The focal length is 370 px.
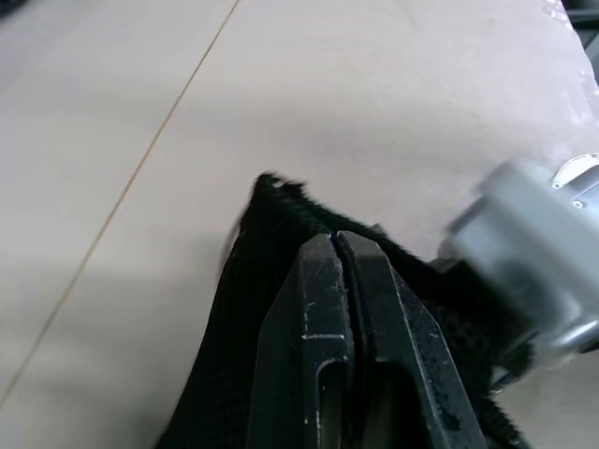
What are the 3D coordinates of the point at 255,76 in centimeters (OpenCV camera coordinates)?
(-3.7, -12.7, 31.2)

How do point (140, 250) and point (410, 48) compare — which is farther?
point (410, 48)

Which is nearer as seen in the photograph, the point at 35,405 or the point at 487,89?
the point at 35,405

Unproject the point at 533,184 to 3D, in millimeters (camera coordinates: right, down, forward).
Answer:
(55, -10, 87)

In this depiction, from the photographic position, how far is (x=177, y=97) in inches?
11.31

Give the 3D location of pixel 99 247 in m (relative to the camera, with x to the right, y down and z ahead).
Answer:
(-0.116, 0.013, 0.211)

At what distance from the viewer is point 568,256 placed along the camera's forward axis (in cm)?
8.3

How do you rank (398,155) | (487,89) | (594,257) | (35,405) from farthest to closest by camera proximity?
(487,89) → (398,155) → (35,405) → (594,257)

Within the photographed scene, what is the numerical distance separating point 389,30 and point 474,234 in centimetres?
34.9

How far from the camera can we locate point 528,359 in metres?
0.10

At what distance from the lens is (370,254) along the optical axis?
8.0cm

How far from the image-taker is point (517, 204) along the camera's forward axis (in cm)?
8.7

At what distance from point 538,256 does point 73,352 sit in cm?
19.8

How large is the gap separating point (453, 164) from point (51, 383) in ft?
0.92

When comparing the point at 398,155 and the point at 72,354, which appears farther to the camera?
the point at 398,155

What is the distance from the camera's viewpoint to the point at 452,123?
303mm

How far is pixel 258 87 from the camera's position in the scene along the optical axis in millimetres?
304

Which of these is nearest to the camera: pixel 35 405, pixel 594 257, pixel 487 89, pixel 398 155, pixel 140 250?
pixel 594 257

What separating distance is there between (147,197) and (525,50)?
0.41 m

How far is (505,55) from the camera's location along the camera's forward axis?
0.38m

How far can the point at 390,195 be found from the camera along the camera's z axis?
25.1cm

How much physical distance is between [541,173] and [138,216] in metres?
0.21

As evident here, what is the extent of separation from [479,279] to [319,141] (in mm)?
196
